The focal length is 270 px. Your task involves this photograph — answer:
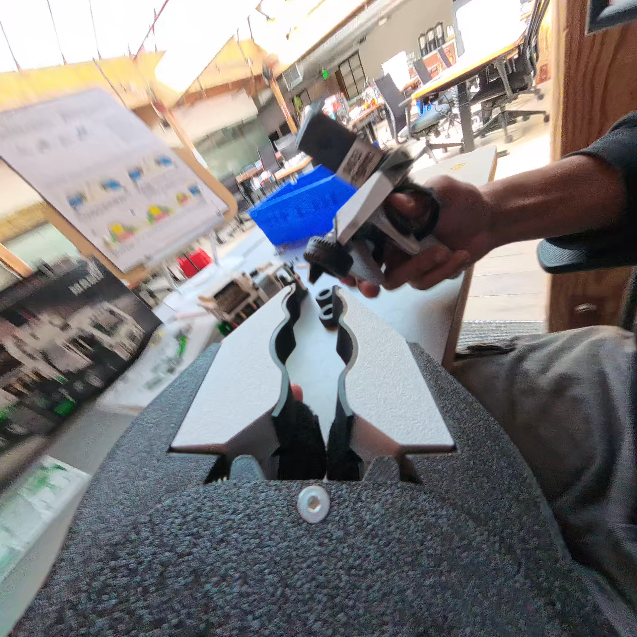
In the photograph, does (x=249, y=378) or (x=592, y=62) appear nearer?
(x=249, y=378)

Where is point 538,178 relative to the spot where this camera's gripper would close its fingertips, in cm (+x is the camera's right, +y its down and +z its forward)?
(19.6, -11.0, 8.6)

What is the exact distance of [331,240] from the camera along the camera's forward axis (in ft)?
0.51

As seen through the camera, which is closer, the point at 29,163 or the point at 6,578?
the point at 6,578

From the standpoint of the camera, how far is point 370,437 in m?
0.07

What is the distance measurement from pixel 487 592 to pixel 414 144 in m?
4.07

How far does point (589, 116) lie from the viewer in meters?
0.56

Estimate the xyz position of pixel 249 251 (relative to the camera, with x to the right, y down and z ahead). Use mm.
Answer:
(-198, -192, 772)

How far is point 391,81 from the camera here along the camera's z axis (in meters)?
2.92

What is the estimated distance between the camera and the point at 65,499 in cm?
29.4

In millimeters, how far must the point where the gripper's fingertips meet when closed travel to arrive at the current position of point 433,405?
94

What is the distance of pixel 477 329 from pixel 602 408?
95.7 cm

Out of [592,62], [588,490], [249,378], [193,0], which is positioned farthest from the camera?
[193,0]

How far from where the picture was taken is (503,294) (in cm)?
120.1

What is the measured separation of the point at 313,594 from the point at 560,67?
34.94 inches

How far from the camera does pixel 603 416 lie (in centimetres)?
24.0

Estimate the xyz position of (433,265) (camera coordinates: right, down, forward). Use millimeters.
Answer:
(97, -45, 226)

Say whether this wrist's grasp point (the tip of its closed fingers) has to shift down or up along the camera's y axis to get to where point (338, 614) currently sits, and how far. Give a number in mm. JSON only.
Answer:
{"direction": "down", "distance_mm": 57}

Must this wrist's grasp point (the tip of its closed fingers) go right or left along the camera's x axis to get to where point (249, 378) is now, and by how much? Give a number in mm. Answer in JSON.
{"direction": "left", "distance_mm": 21}

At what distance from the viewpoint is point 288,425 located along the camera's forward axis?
0.07 m

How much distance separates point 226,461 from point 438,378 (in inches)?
2.49

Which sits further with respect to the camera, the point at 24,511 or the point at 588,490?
the point at 24,511

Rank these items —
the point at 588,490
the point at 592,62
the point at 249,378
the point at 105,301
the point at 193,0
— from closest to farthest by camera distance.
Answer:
the point at 249,378 < the point at 588,490 < the point at 105,301 < the point at 592,62 < the point at 193,0

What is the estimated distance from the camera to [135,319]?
0.51 meters

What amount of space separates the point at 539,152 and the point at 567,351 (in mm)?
2726

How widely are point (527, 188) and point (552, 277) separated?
76.7cm

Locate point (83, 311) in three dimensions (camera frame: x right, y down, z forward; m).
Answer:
(-0.393, -0.011, 0.448)
